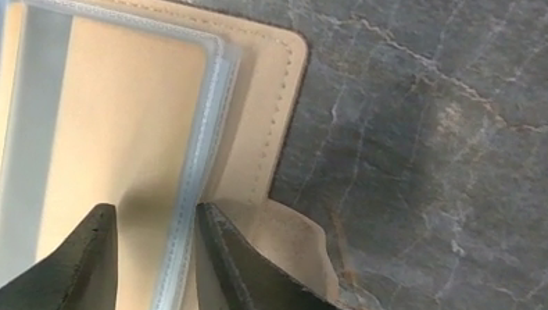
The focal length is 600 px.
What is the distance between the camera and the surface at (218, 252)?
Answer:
108 millimeters.
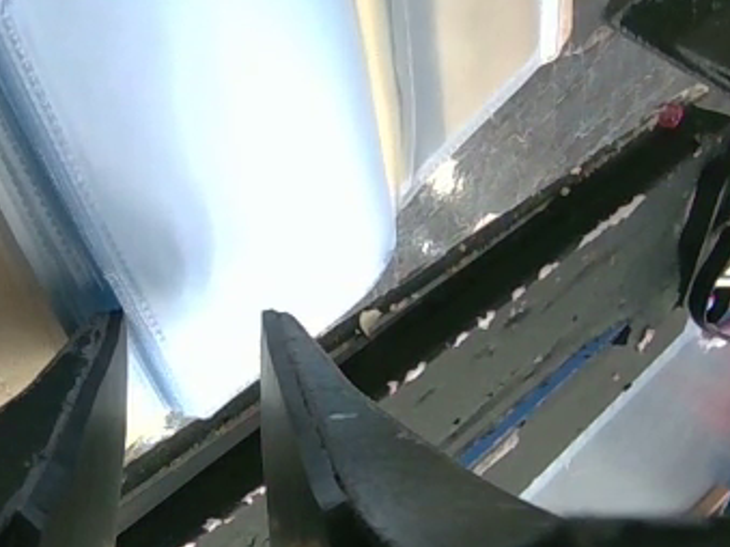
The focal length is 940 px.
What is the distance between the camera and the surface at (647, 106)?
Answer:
307 millimeters.
